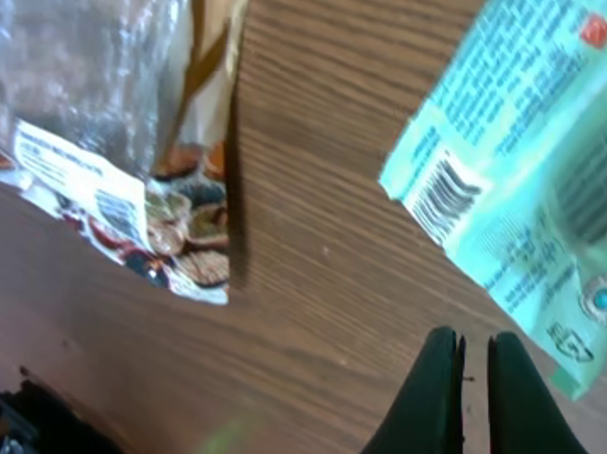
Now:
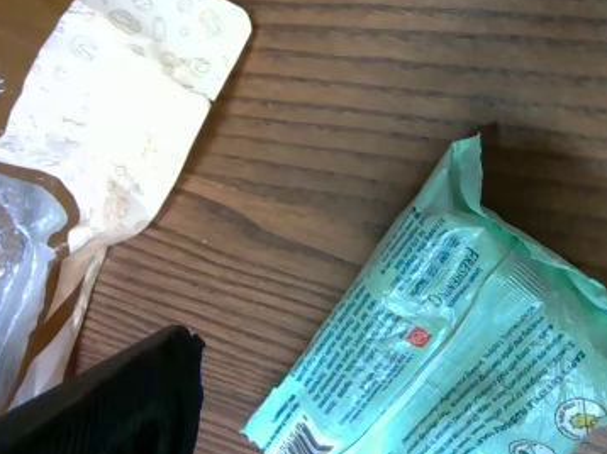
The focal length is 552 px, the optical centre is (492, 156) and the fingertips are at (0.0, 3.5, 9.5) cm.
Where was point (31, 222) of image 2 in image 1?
out of view
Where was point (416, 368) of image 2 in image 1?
[590, 79]
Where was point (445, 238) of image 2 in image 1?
out of view
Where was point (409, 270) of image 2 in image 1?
out of view
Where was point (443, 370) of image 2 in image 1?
out of view
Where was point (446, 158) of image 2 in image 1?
out of view
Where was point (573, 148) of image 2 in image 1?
out of view
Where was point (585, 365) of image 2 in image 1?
out of view
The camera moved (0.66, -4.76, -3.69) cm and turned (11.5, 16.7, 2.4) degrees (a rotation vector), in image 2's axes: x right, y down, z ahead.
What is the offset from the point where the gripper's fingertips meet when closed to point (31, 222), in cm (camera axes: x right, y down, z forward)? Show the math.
In image 1: out of view, so can't triangulate
Depth ≈ 16.6 cm
Right of the camera ≈ -14.1 cm
Down from the camera ≈ 2.0 cm
From the fingertips = (right, down, depth) - fingertips = (-14.1, 2.0, 16.6) - (0.0, 3.5, 9.5) = (-14.1, -1.5, 7.1) cm
Between the fingers? no
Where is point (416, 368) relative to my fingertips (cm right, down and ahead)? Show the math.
In image 1: (590, 79)
Lens distortion: small
With the camera's turn undone = (590, 79) rotated by (-11.5, -16.7, -2.4) degrees = (426, 191)
Shift in y = 191 - 368 = -177 px
Pixels from centre = 191 - 156 = 35 px
Depth = (focal length × move down - pixels from centre × move ahead) / shift = (552 × (-4.76) - 35 × (-3.69)) / (-177) = (-2627.52 - (-129.15)) / (-177) = -2498.37 / (-177) = 14.1 cm
Right of the camera = (x - centre x) × depth / focal length = (416 - 492) × 14.1 / 552 = -1.9 cm
Down from the camera = (y - centre y) × depth / focal length = (368 - 156) × 14.1 / 552 = 5.4 cm
From the fingertips = (right, down, depth) - fingertips = (-1.9, 5.4, 14.1) - (0.0, 3.5, 9.5) = (-1.9, 1.9, 4.6) cm
Between the fingers? no
